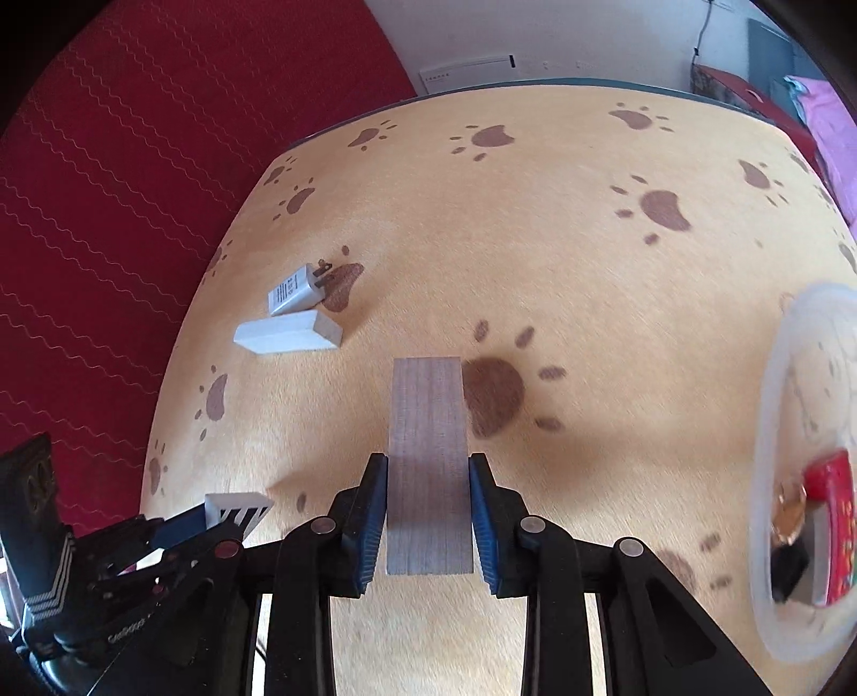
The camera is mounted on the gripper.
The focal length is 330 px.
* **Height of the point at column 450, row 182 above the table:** 0.0 centimeters
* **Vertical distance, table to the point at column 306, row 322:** 3.0 centimeters
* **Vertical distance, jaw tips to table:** 4.0 centimeters
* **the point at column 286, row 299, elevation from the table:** 2.1 centimeters
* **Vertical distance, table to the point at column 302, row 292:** 2.0 centimeters
